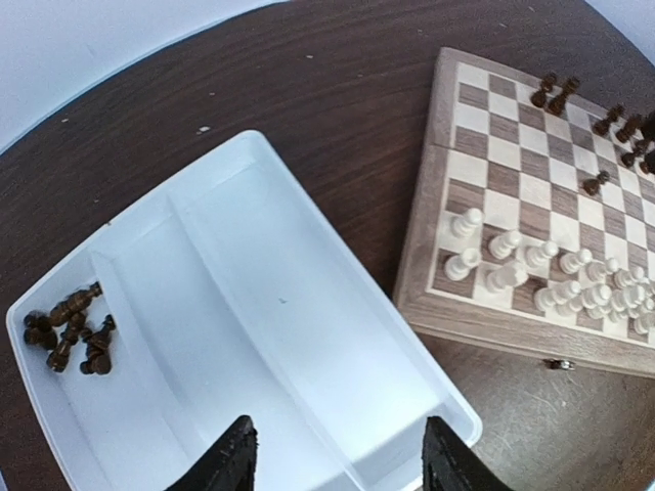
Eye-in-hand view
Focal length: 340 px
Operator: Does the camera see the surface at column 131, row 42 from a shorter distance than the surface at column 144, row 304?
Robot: No
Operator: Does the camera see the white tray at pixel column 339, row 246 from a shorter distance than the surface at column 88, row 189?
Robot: Yes
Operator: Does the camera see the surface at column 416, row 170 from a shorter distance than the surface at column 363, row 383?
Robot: No
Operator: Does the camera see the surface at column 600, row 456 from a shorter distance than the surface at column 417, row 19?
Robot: Yes
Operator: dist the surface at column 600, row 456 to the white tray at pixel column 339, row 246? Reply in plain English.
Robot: The surface at column 600, row 456 and the white tray at pixel column 339, row 246 are 11.4 in apart.
